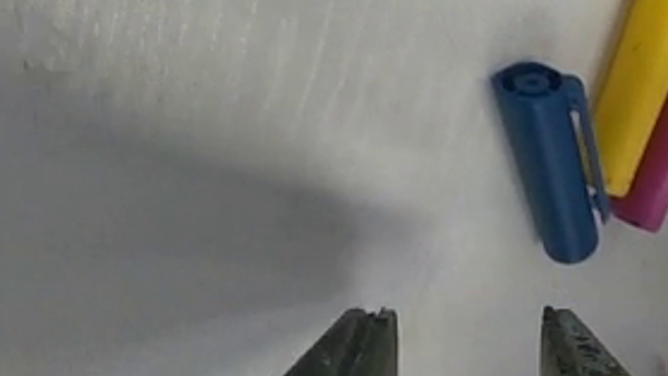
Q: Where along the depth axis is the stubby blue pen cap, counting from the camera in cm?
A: 16.0
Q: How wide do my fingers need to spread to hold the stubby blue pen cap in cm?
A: 1.4
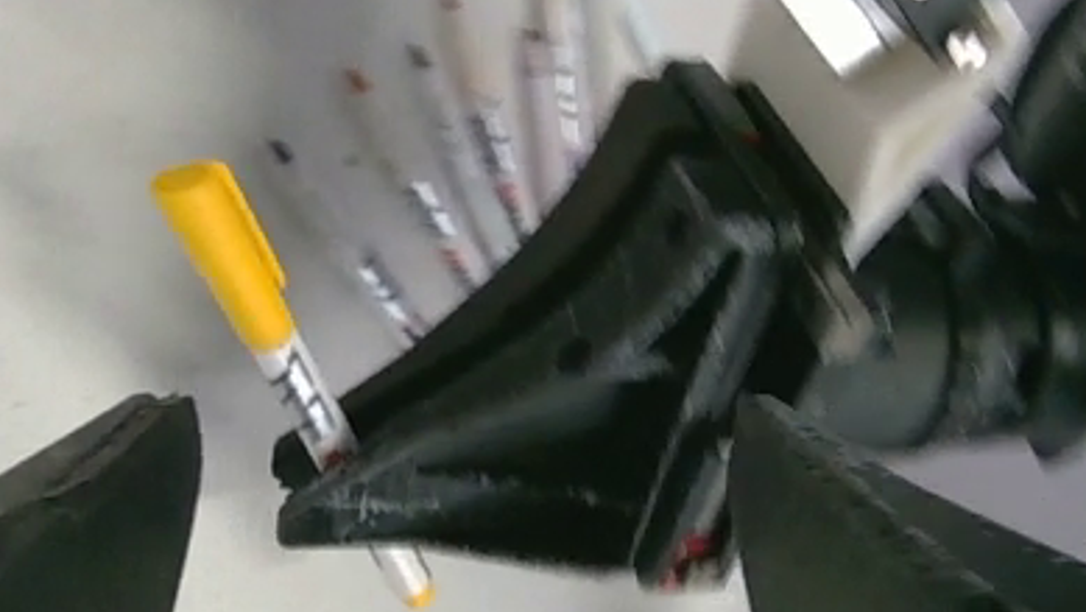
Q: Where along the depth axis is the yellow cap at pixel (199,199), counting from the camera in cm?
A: 18.3
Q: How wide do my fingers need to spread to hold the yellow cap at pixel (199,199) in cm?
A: 1.3
